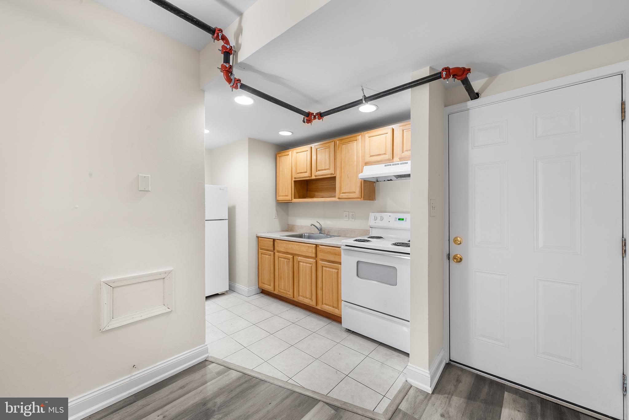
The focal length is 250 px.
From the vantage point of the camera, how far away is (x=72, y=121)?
59.4 inches

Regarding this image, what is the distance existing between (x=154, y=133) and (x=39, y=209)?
31.0 inches

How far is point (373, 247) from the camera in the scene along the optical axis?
7.84ft

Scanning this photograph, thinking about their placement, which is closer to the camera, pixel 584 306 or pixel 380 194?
pixel 584 306

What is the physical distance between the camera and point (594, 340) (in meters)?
1.59

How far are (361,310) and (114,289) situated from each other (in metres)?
2.03

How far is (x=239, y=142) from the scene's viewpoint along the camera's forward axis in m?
3.90

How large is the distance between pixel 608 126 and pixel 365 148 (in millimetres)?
1869

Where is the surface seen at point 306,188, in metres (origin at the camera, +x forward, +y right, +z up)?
(4.10, -0.12, 0.35)

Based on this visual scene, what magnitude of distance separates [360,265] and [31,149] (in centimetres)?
247

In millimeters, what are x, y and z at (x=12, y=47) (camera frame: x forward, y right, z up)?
(1334, -1580, 852)

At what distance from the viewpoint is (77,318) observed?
1.52 m

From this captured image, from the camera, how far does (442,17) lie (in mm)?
1360

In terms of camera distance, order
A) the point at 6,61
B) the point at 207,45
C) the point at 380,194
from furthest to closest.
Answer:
the point at 380,194, the point at 207,45, the point at 6,61

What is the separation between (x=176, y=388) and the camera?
1.80 m

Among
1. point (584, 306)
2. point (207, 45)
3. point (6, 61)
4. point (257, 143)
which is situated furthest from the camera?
point (257, 143)

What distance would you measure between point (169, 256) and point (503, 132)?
2660mm

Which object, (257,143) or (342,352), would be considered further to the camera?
(257,143)

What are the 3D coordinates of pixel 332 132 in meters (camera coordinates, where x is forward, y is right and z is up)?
(3.48, 0.25, 1.06)

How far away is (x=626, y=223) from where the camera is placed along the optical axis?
150 centimetres

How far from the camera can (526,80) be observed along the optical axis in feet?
5.92

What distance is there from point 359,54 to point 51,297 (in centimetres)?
238
